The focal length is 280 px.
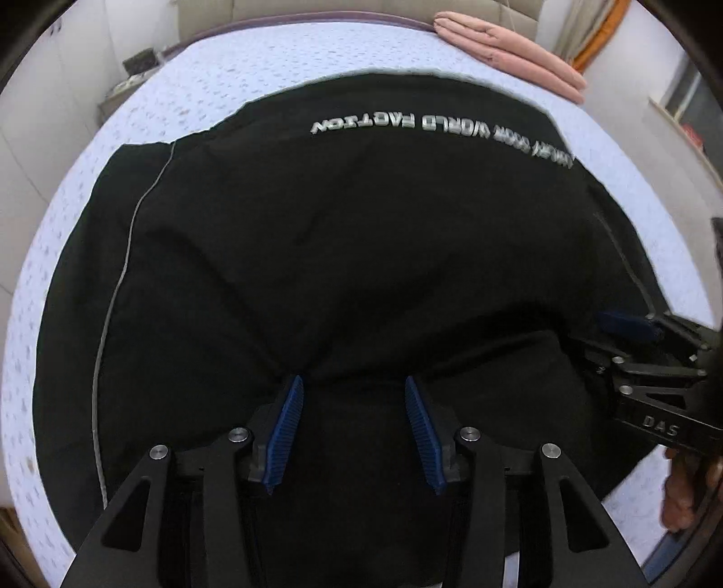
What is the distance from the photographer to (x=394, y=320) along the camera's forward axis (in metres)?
0.11

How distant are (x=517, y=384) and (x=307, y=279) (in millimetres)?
103

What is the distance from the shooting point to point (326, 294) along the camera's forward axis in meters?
0.11

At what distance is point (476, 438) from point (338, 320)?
6.9cm

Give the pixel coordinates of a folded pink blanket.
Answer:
[510,50]

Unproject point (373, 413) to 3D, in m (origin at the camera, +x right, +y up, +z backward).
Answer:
(0.006, -0.044, -0.109)

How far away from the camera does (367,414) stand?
109 mm

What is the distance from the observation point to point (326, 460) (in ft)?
0.32

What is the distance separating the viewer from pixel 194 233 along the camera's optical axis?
12.4cm

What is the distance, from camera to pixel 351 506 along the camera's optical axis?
8.7 centimetres

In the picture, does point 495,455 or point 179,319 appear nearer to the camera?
point 495,455

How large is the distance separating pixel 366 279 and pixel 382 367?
36 mm

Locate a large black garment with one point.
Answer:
[343, 235]

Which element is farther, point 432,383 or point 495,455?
point 432,383

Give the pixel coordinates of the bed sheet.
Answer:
[271, 59]

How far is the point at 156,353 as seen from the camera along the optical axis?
4.35 inches

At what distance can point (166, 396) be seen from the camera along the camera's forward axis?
0.10 meters

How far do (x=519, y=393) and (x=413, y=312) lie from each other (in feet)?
0.20

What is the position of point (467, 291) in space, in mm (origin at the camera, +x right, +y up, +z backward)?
(45, 6, -110)
